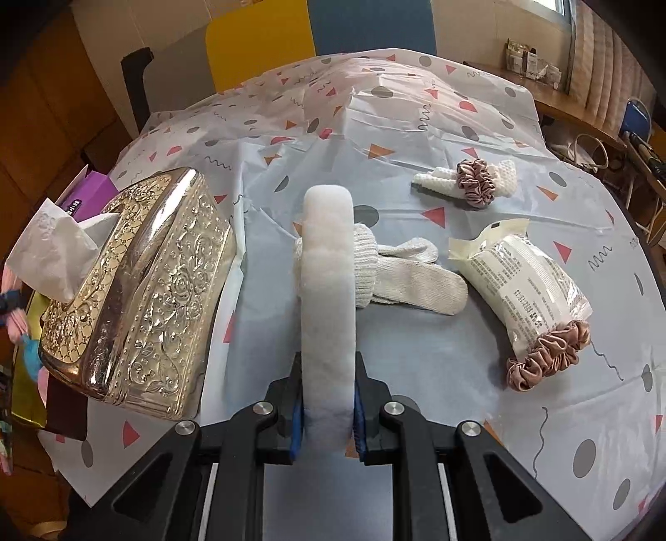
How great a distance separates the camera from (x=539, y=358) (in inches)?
4.29

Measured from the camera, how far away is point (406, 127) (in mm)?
271

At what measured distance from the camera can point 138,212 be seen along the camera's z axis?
129 mm

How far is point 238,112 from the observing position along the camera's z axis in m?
0.52

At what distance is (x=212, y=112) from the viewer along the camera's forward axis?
0.50 metres

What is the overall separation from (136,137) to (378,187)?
1.72 metres

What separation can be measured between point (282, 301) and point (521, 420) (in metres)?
0.20

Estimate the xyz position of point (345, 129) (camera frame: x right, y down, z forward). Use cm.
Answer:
(2.2, -19.2, 26.1)

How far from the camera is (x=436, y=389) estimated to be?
0.481 feet

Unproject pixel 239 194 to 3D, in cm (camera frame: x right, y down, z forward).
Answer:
(-9.4, -10.4, 25.0)

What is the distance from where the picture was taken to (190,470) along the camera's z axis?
48 millimetres

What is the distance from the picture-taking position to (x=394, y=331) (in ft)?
0.57

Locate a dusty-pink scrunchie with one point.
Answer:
(550, 354)

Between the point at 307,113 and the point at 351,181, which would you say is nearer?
the point at 351,181

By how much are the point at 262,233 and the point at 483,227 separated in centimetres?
21.3

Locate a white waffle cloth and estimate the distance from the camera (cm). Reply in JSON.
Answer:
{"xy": [441, 181], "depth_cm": 21.5}

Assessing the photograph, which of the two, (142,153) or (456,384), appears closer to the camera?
(456,384)

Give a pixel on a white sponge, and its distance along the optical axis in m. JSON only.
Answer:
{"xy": [329, 300], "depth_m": 0.080}

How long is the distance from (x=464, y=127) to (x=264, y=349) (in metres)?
0.39

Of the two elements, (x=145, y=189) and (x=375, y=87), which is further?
(x=375, y=87)
